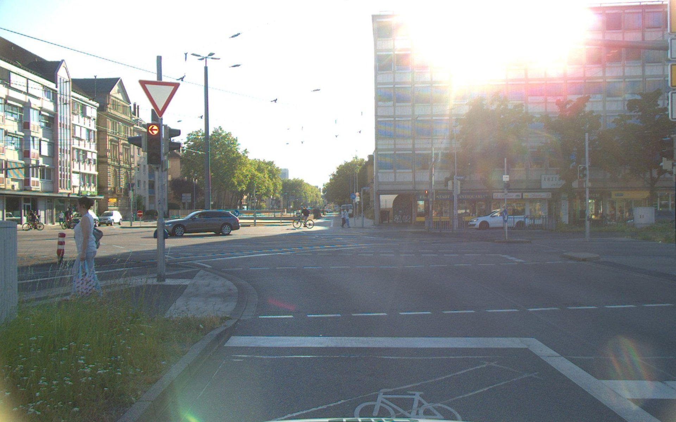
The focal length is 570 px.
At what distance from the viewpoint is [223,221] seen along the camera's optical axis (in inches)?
1387

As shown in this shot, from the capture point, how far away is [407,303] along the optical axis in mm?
9226

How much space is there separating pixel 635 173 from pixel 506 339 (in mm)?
53629

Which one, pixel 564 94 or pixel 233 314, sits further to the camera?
pixel 564 94

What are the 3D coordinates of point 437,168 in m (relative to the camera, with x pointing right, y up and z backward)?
(9.10, 3.58, -55.06)

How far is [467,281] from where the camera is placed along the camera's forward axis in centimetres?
1207

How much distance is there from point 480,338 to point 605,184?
5255 centimetres

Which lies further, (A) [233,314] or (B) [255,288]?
(B) [255,288]

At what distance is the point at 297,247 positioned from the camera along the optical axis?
74.4ft

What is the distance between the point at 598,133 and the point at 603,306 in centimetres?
4188

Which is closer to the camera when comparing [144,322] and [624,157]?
[144,322]

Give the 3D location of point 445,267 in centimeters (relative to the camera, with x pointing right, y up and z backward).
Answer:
(271, -151, -1511)

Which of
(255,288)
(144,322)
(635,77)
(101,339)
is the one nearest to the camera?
(101,339)

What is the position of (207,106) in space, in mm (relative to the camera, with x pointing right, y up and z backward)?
(-11750, 8332, -49033)

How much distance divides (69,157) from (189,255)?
202ft

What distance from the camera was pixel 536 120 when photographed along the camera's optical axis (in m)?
49.2

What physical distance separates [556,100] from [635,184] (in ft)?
38.3

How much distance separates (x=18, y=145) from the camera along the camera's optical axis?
62827mm

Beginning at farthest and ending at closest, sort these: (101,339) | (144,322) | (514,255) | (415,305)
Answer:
1. (514,255)
2. (415,305)
3. (144,322)
4. (101,339)

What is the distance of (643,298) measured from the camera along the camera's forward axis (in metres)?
9.81

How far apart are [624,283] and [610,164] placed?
42616mm

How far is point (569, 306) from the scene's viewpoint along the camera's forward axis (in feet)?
29.5

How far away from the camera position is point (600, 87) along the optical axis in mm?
53837
